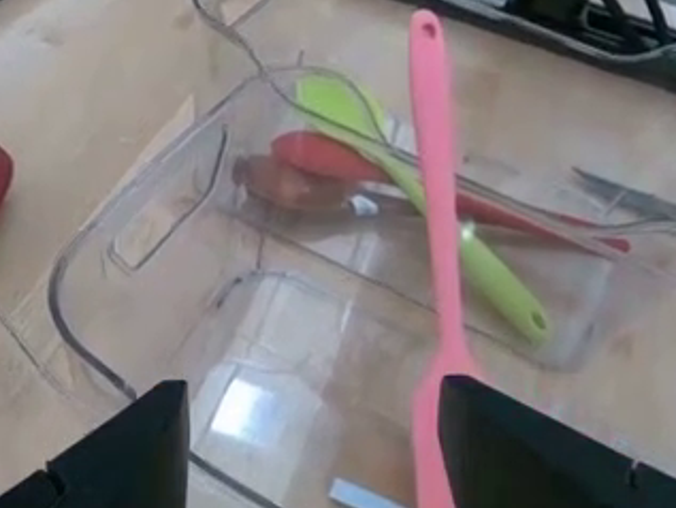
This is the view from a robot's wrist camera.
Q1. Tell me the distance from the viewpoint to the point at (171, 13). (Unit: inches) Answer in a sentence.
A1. The point at (171, 13) sits about 19.6 inches away.

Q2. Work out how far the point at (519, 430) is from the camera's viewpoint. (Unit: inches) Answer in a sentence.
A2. Its depth is about 3.4 inches.

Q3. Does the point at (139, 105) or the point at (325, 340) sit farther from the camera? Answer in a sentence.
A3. The point at (139, 105) is further away.

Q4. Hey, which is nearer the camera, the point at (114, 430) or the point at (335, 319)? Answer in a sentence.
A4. I'd say the point at (114, 430).

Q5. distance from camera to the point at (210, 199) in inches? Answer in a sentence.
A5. The depth is 14.7 inches.

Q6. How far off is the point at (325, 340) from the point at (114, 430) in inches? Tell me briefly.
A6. Approximately 9.8 inches.

